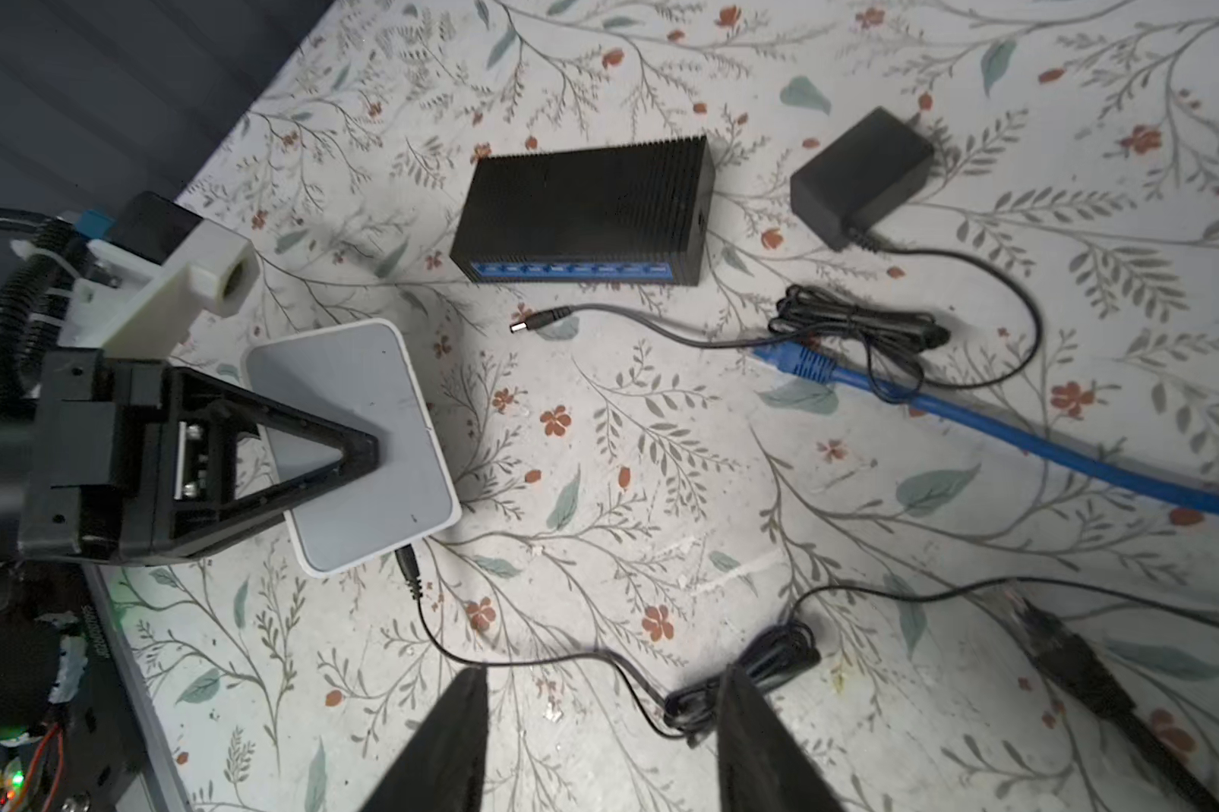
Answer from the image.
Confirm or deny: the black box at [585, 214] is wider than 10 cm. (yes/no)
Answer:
No
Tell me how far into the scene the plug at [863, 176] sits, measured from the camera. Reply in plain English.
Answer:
The depth is 22.5 cm.
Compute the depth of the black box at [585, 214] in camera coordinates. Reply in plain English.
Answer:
About 27.0 cm from the camera.
